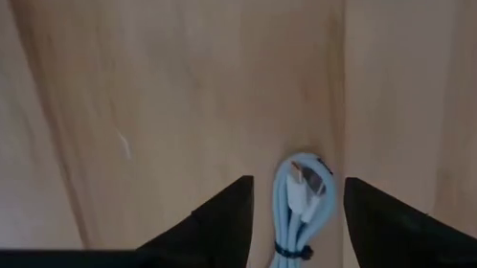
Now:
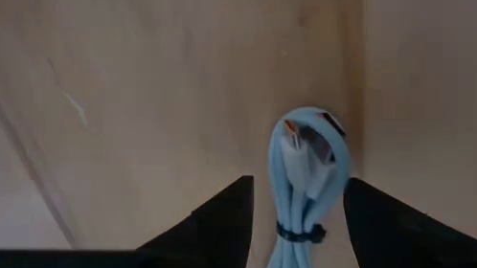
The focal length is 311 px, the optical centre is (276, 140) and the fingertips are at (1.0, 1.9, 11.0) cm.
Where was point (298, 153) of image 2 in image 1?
[299, 186]
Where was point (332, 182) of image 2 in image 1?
[322, 209]
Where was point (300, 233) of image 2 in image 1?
[293, 251]
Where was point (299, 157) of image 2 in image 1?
[299, 189]
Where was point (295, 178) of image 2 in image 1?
[295, 206]
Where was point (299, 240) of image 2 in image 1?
[292, 257]
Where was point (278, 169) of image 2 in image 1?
[281, 197]
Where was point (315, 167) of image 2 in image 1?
[310, 197]
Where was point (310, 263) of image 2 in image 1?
out of view
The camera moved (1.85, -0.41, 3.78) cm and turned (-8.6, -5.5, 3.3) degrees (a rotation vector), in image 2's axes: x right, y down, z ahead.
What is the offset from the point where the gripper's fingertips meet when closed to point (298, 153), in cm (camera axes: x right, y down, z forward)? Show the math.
Same point in image 1: (299, 186)
Lens distortion: small
With the camera's turn undone = (299, 186) rotated by (8.6, 5.5, -3.3) degrees = (330, 137)
Disparity in x = 330 − 298 = 32 px
Pixels from centre = 330 − 276 = 54 px
Depth = (focal length × move right − pixels from centre × move ahead) ÷ disparity = (311 × 1.85 − 54 × 3.78) ÷ 32 = (575.35 − 204.12) ÷ 32 = 371.23 ÷ 32 = 11.6 cm
Right of the camera = (x − centre x) × depth ÷ focal length = (298 − 276) × 11.6 ÷ 311 = 0.8 cm
Down from the camera = (y − centre y) × depth ÷ focal length = (153 − 140) × 11.6 ÷ 311 = 0.5 cm
From the fingertips = (right, down, depth) − fingertips = (0.8, 0.5, 11.6) − (1.0, 1.9, 11.0) = (-0.2, -1.4, 0.6) cm
Between the fingers? maybe
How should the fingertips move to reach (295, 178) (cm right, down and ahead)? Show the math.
Same point in image 1: (295, 206)
Lens distortion: small
With the camera's turn undone = (295, 206) rotated by (8.6, 5.5, -3.3) degrees = (327, 157)
Disparity in x = 327 − 295 = 32 px
Pixels from centre = 327 − 276 = 51 px
Depth = (focal length × move right − pixels from centre × move ahead) ÷ disparity = (311 × 1.85 − 51 × 3.78) ÷ 32 = (575.35 − 192.78) ÷ 32 = 382.57 ÷ 32 = 12.0 cm
Right of the camera = (x − centre x) × depth ÷ focal length = (295 − 276) × 12.0 ÷ 311 = 0.7 cm
Down from the camera = (y − centre y) × depth ÷ focal length = (178 − 140) × 12.0 ÷ 311 = 1.5 cm
From the fingertips = (right, down, depth) − fingertips = (0.7, 1.5, 12.0) − (1.0, 1.9, 11.0) = (-0.3, -0.4, 1.0) cm
Between the fingers? maybe
